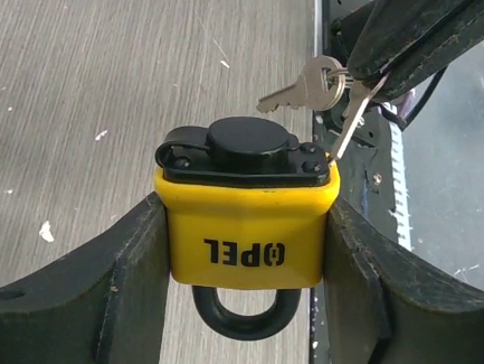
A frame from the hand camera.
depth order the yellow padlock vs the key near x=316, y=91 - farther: the key
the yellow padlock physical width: 44 mm
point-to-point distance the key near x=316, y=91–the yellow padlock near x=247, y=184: 52 mm
